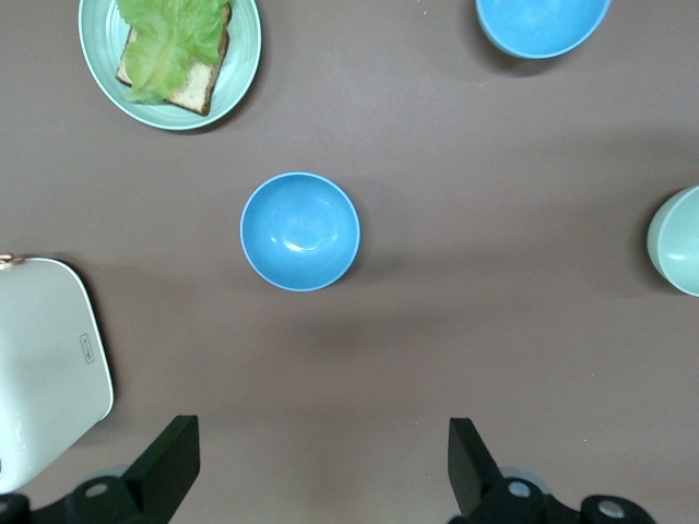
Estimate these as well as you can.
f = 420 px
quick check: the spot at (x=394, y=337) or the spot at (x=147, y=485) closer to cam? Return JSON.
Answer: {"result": "spot at (x=147, y=485)"}
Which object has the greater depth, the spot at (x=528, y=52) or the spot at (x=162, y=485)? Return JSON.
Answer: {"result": "spot at (x=528, y=52)"}
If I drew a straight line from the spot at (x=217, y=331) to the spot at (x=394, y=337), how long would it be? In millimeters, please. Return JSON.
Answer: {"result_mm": 231}
